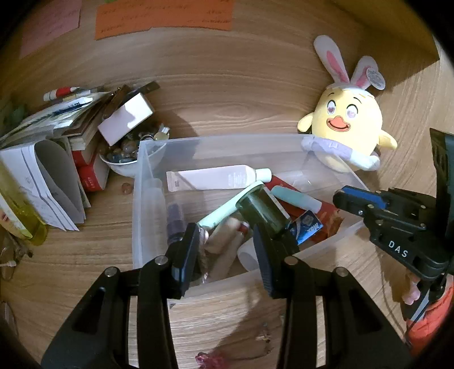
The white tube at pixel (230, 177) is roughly 3.1 cm across.
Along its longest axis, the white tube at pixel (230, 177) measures 14.3 cm.
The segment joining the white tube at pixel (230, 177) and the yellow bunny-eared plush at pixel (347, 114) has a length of 23.4 cm.
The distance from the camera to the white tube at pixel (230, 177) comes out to 23.6 cm.
